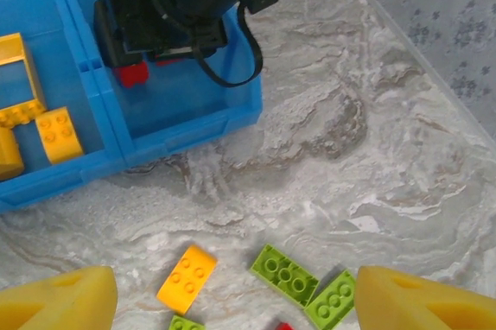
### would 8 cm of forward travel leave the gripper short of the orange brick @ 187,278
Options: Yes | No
Yes

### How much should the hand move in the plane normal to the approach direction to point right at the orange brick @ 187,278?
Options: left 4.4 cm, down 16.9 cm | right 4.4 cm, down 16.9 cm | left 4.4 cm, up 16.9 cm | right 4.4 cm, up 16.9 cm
left 4.4 cm, down 16.9 cm

